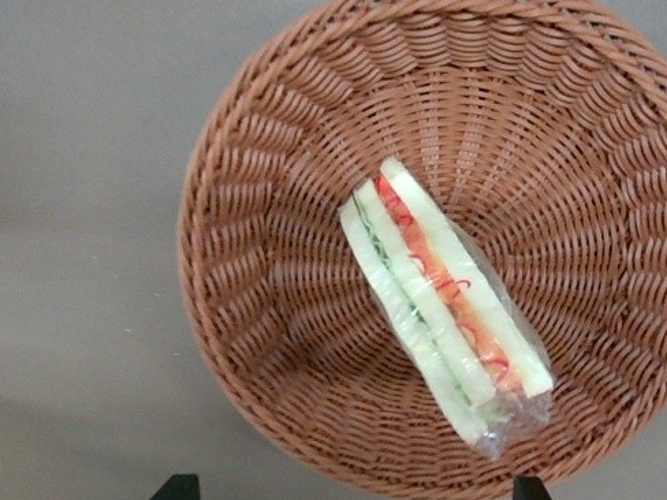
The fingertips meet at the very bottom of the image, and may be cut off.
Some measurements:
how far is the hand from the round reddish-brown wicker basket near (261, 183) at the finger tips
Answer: 202 mm
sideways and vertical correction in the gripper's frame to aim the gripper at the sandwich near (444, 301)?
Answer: Right by 34 mm and up by 44 mm
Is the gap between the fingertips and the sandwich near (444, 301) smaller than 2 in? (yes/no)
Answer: No
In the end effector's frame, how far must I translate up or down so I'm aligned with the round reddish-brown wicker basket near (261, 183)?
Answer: Up by 103 mm
